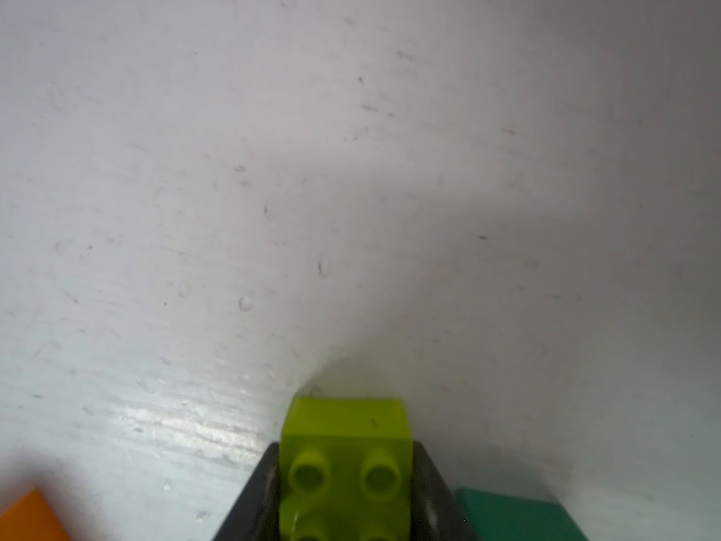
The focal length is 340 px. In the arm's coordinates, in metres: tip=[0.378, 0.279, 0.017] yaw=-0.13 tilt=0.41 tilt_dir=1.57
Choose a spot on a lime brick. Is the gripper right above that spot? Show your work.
Lime brick: at (345, 484)
Where the gripper would land: (346, 461)
Gap right in the picture ≈ 0.000 m
Gap up in the picture ≈ 0.005 m, ignoring height (the point only appears below the landing spot because of the viewpoint)
Picture right, in the arm's axes = (cos(yaw), sin(yaw)) = (cos(-0.13), sin(-0.13)) = (0.992, -0.130)
Picture up, in the arm's axes = (-sin(yaw), cos(yaw)) = (0.130, 0.992)
Move = gap right * picture right + gap up * picture up = 0.000 * (0.992, -0.130) + 0.005 * (0.130, 0.992) = (0.001, 0.005) m
New position = tip + move = (0.378, 0.279) + (0.001, 0.005) = (0.379, 0.284) m
Length of the move = sqrt(0.001^2 + 0.005^2) = 0.005 m
Lined up (within 0.02 m)? 0.005 < 0.02, so yes
